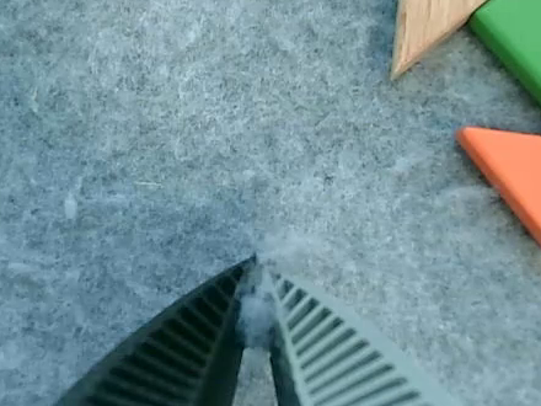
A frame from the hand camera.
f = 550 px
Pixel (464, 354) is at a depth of 127 mm.
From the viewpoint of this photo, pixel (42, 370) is 139 mm away.
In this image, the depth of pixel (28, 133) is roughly 144 mm.
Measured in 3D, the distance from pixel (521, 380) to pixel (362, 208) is 52 mm.
